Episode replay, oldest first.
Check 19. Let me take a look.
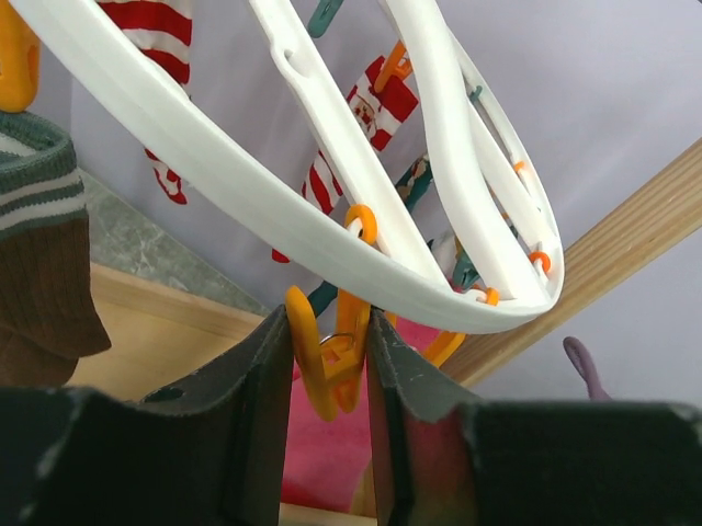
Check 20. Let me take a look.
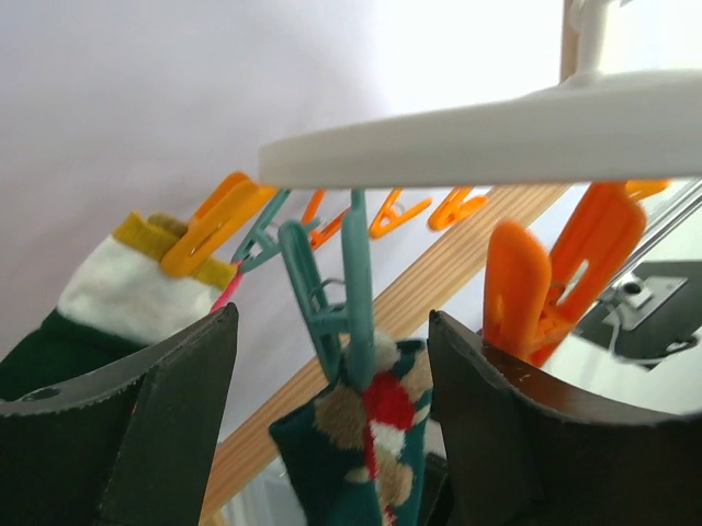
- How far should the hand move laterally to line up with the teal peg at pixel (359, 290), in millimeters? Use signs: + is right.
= +9
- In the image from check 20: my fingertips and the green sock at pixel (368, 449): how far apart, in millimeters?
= 50
